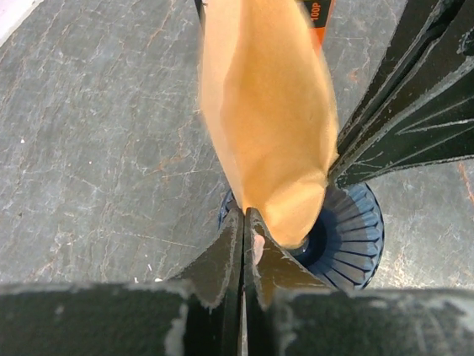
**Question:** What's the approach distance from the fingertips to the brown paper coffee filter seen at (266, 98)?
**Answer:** Still 0.028 m.

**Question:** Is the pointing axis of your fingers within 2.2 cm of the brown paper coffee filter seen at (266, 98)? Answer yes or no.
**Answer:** No.

